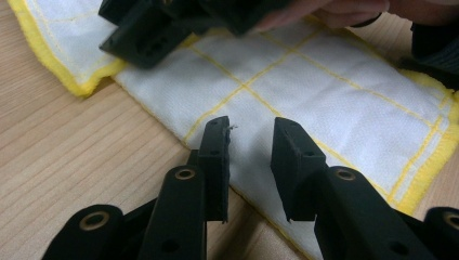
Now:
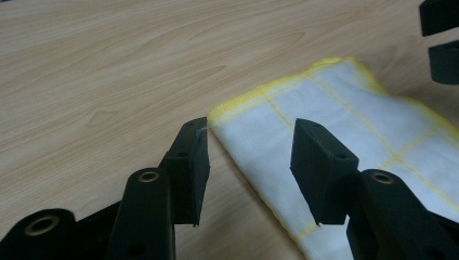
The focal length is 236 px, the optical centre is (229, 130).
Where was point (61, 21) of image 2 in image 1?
out of view
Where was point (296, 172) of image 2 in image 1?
on the gripper
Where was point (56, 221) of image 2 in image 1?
on the gripper
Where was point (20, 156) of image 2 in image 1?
out of view
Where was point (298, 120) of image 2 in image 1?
on the gripper
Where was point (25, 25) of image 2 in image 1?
out of view
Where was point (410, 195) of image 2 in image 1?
on the gripper
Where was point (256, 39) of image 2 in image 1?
out of view
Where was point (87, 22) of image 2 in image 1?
out of view
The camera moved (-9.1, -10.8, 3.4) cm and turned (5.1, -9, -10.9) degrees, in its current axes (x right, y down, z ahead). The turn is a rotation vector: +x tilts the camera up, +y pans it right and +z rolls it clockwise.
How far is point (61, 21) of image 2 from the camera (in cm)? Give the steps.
In image 1: out of view, so can't triangulate
Depth by eye ≈ 22.2 cm
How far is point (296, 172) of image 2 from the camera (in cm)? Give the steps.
In image 1: it moves with the camera, so can't triangulate
Depth by eye ≈ 9.9 cm
